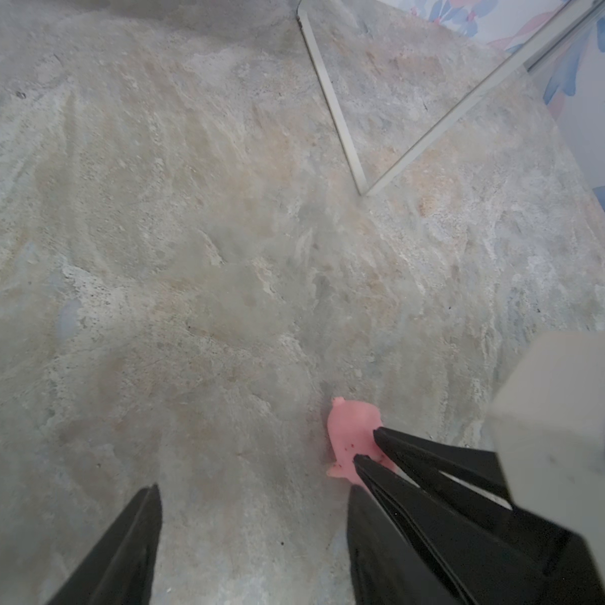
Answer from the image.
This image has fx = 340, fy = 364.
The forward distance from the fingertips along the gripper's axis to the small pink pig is 8.5 centimetres.
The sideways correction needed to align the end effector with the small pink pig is 5.9 centimetres right.
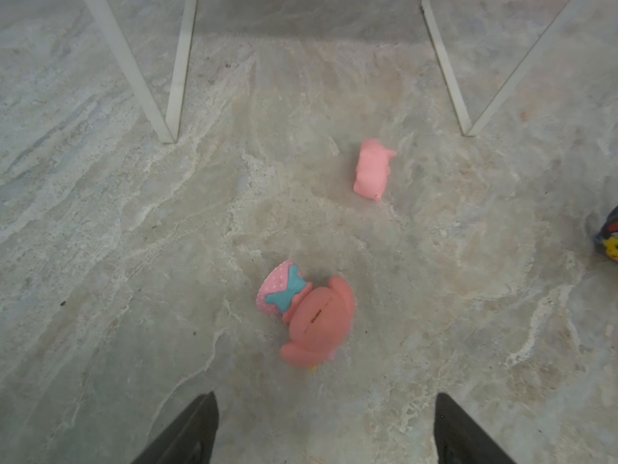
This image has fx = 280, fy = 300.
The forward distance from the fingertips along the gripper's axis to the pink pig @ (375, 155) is 16.7 centimetres.
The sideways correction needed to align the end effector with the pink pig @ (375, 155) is 4.1 centimetres right.
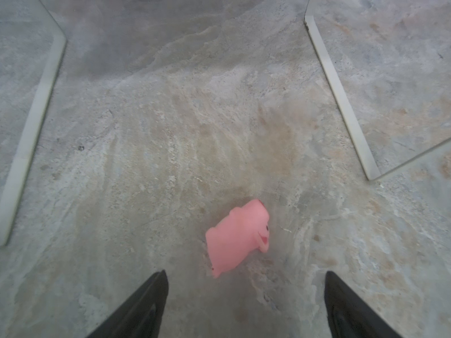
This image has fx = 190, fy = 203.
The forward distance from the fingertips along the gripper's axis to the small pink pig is 2.3 centimetres.
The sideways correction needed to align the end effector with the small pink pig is 0.3 centimetres left.
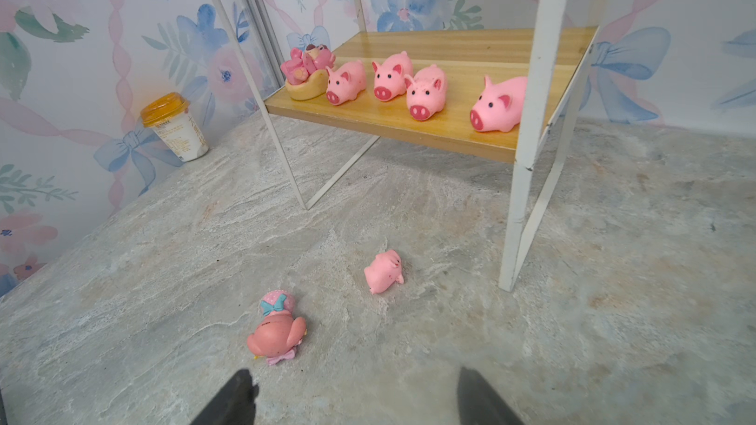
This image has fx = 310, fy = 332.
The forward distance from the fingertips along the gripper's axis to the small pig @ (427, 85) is 19.5 centimetres.
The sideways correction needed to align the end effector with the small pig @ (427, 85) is 5.0 centimetres right.
